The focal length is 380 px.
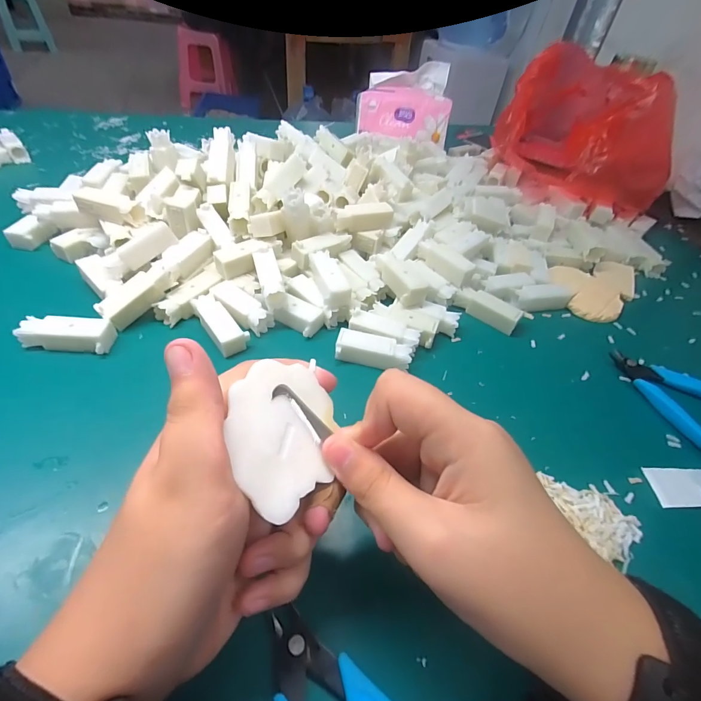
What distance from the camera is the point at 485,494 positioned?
0.136 metres

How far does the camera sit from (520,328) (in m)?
0.364

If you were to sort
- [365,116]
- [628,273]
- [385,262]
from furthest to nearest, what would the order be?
[365,116]
[628,273]
[385,262]

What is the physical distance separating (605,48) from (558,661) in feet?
3.292

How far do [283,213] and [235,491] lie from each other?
0.287 metres

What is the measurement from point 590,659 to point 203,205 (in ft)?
1.332

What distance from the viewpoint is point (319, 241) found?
0.364 m

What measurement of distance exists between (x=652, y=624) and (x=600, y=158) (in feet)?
1.622

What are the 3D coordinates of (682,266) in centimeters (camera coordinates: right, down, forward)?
(41.4, -10.5, 47.5)

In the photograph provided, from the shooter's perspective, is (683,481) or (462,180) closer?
(683,481)

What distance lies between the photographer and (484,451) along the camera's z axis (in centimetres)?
14.0

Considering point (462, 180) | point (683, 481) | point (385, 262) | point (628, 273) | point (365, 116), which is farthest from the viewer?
point (365, 116)

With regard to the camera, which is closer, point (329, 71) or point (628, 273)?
point (628, 273)

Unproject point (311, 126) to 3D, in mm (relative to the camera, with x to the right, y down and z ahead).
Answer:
(-191, -1111, 1887)

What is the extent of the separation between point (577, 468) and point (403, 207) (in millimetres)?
307

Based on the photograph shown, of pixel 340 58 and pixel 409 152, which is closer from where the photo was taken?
pixel 409 152

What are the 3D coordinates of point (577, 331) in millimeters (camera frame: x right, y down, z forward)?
(221, -18, 370)

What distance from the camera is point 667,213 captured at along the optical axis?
1.837ft

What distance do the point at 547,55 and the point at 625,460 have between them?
0.525 meters

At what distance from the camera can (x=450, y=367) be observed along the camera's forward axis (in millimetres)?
323

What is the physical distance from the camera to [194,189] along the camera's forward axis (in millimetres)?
367

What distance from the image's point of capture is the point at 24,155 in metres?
0.498

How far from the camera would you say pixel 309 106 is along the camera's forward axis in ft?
6.170
